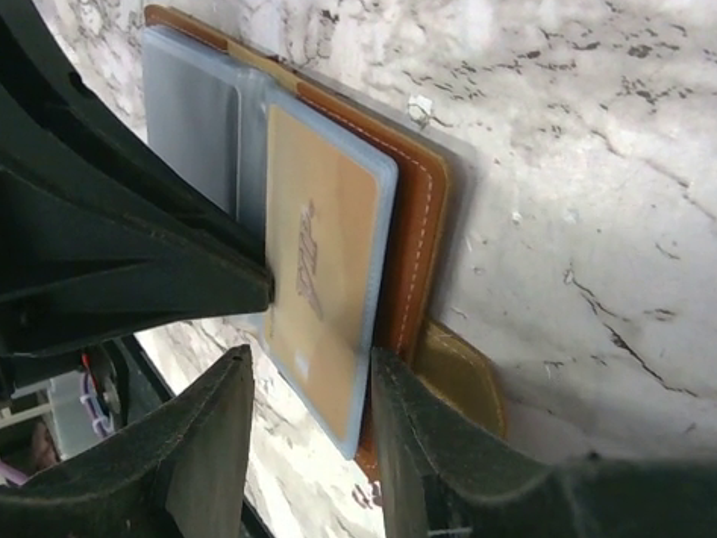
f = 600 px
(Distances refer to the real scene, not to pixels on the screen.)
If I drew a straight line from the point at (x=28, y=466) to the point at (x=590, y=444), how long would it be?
Approximately 312.1 centimetres.
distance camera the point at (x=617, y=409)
The camera is 11.3 centimetres from the point at (x=617, y=409).
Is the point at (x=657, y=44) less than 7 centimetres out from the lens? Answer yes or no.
no
